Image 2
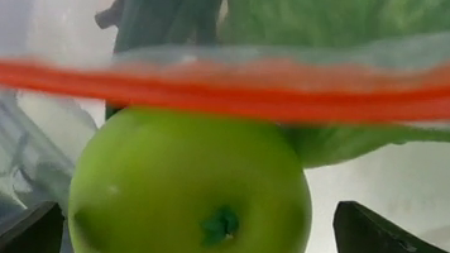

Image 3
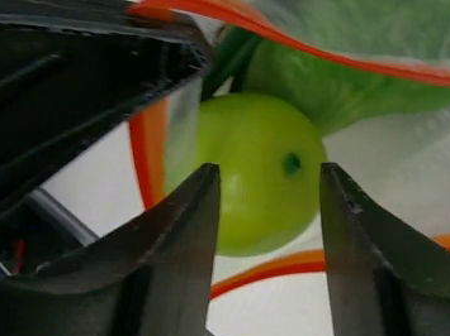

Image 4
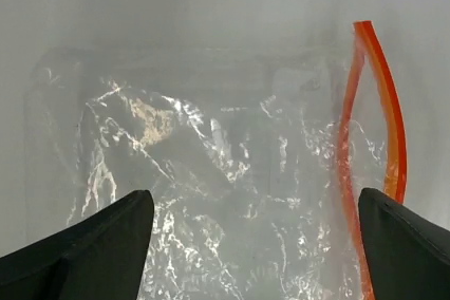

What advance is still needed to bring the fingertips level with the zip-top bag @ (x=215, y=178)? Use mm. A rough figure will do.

Close to 121 mm.

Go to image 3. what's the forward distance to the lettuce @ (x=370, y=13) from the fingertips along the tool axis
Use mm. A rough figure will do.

Something like 67 mm.

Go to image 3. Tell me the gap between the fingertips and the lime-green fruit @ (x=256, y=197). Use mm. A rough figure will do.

49 mm, roughly.

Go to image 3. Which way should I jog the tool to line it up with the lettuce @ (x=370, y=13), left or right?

Should be right.

